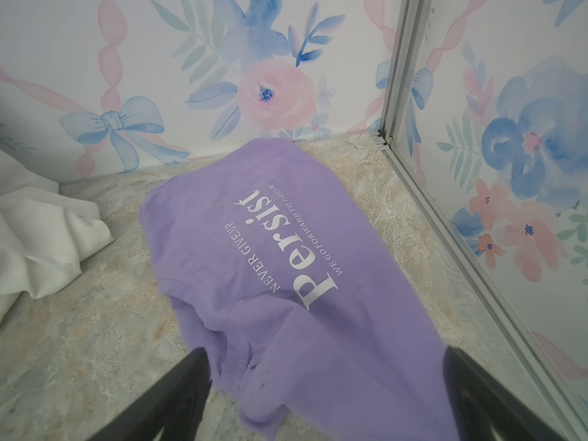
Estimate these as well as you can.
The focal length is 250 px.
How far does the TCP still need to travel forward to reach the level of the cloth located at x=280, y=278? Reply in plain English. 17.3 cm.
What lateral offset do the fingertips have to make up to be aligned with the cloth located at x=280, y=278? Reply in plain English. Around 5.3 cm left.
Tell me which way, left or right, the TCP should go for the cream-white garment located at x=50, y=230. Reply in plain English. The answer is left.
